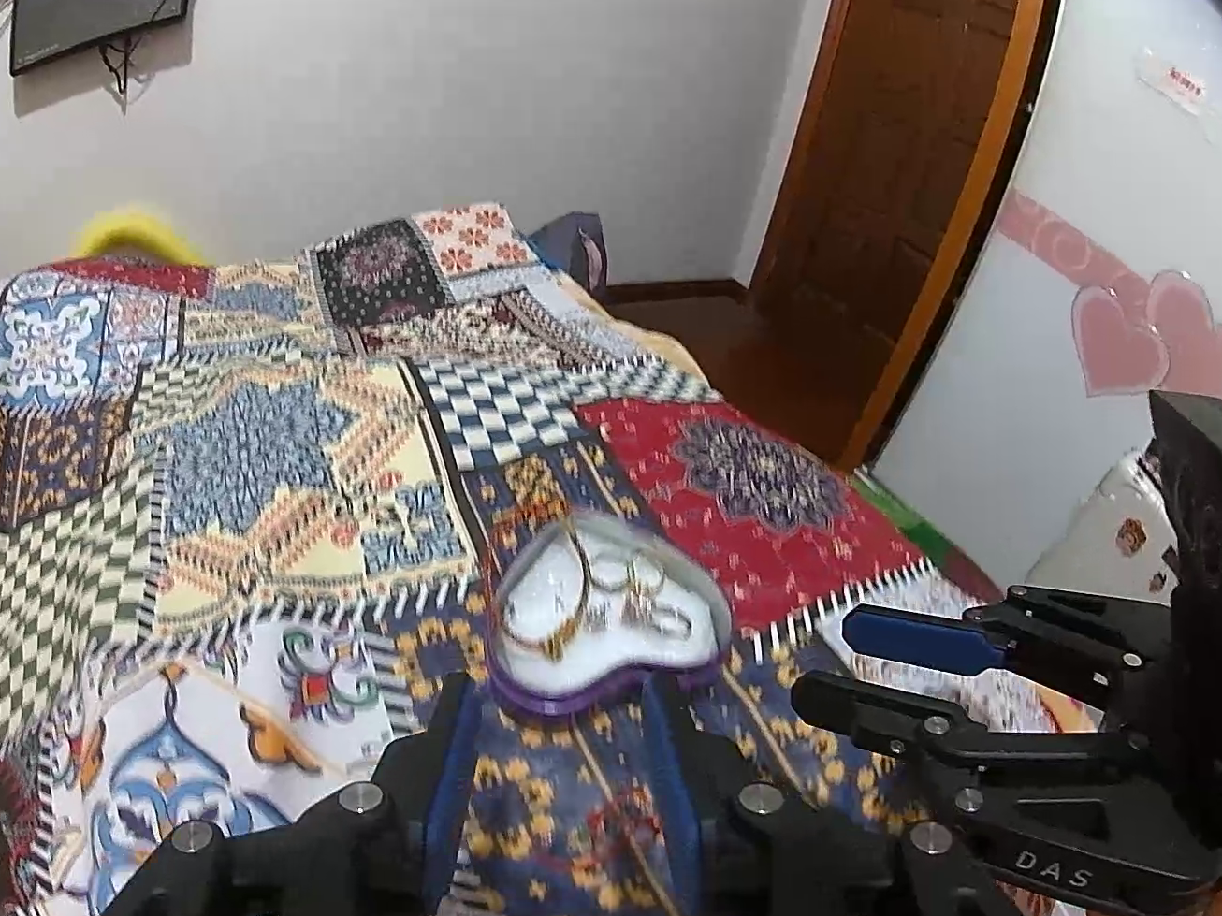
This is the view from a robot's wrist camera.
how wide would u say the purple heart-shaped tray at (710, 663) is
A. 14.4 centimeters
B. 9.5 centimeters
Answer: B.
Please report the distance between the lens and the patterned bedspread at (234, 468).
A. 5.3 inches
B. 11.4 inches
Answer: B.
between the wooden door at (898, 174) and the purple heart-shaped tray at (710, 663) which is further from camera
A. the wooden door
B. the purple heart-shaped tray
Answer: A.
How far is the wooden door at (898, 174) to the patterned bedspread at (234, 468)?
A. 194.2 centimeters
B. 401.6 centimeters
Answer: A.
